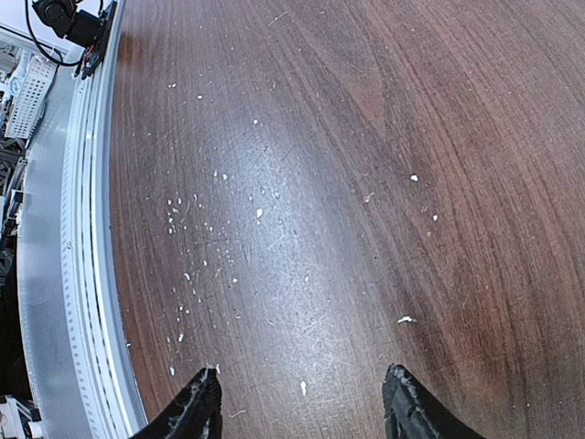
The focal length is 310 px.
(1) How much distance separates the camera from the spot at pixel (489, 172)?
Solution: ~12.2 centimetres
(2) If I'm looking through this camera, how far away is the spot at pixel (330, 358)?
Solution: ~14.9 centimetres
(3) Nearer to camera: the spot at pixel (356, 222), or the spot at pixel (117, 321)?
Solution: The spot at pixel (356, 222)
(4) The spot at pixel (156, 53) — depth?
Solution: ~29.3 centimetres
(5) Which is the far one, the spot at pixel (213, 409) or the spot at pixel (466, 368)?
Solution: The spot at pixel (466, 368)
